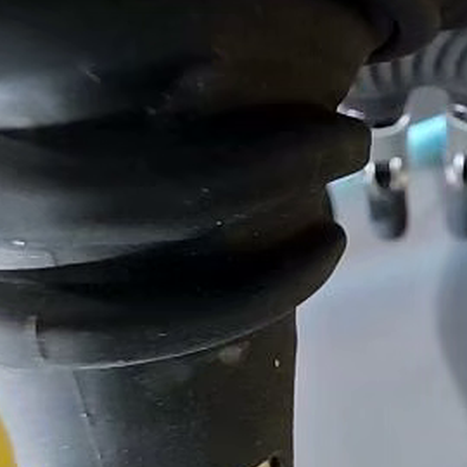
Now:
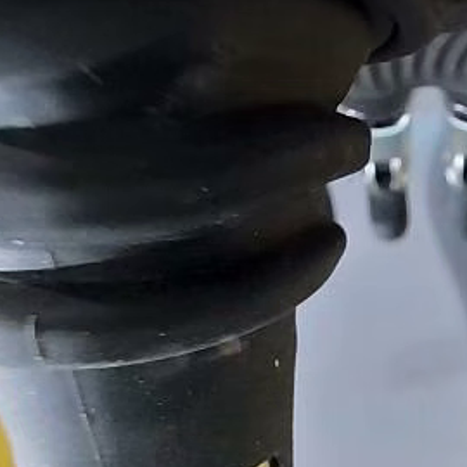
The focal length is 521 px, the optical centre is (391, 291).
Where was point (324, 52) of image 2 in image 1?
on the gripper
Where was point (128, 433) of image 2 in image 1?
on the gripper
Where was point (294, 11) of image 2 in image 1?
on the gripper
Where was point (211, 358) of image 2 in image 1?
on the gripper
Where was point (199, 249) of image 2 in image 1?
on the gripper
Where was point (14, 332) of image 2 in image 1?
on the gripper
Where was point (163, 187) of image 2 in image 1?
on the gripper
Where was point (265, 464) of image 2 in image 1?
on the gripper
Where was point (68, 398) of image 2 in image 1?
on the gripper
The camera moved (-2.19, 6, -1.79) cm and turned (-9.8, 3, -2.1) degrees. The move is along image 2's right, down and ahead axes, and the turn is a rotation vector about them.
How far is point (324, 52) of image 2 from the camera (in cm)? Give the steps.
In image 1: it moves with the camera, so can't triangulate
Depth by eye ≈ 6.3 cm
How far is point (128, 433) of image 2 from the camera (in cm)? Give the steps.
In image 1: it moves with the camera, so can't triangulate
Depth by eye ≈ 7.6 cm
